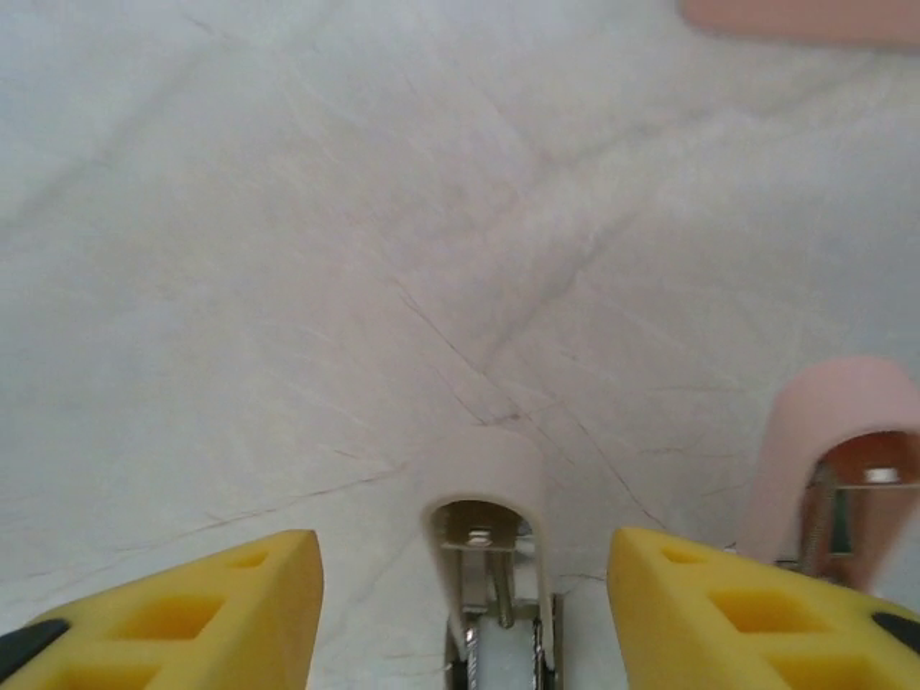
Input: how far to strafe and how far to raise or lower to aim at the pink stapler at <831, 406>
A. 59 millimeters to the left, 25 millimeters up
B. 59 millimeters to the left, 25 millimeters down
C. 59 millimeters to the right, 25 millimeters up
D. 59 millimeters to the right, 25 millimeters down
Output: C.
Input: Along the line the hand is pointing, how far ahead of the fingertips does the pink stapler at <831, 406> lie?
Output: 8 millimeters
